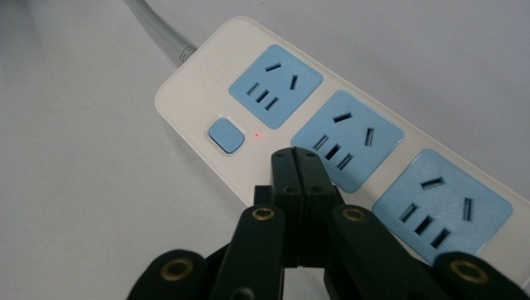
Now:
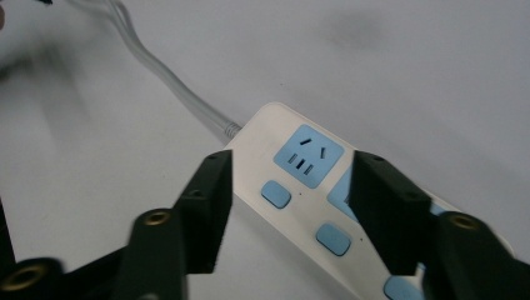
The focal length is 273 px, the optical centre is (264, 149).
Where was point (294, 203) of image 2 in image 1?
[247, 147]
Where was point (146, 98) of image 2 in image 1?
[104, 21]
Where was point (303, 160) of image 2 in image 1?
[266, 91]
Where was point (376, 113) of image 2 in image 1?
[381, 38]
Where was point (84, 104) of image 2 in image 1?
[36, 28]
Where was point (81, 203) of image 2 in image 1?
[24, 140]
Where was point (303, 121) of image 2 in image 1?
[274, 41]
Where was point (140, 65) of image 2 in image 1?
out of view
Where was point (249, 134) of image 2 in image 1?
[203, 57]
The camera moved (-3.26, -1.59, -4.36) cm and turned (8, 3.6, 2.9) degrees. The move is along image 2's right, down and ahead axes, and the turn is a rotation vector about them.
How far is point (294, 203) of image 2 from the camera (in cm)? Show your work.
In image 1: (247, 147)
Lens distortion: small
Without the rotation = (247, 147) rotated by (-8, -3.6, -2.9) degrees = (230, 187)
Shift in x = 230 - 294 = -64 px
Pixels from centre = 230 - 264 = -34 px
Depth = (focal length * move right - pixels from centre * move ahead) / shift = (273 * (-3.26) - (-34) * (-4.36)) / (-64) = (-889.98 - 148.24) / (-64) = -1038.22 / (-64) = 16.2 cm
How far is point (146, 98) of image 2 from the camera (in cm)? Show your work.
In image 1: (104, 21)
Lens distortion: small
Without the rotation = (104, 21) rotated by (-8, -3.6, -2.9) degrees = (84, 69)
Shift in x = 84 - 146 = -62 px
Pixels from centre = 84 - 264 = -180 px
Depth = (focal length * move right - pixels from centre * move ahead) / shift = (273 * (-3.26) - (-180) * (-4.36)) / (-62) = (-889.98 - 784.8) / (-62) = -1674.78 / (-62) = 27.0 cm
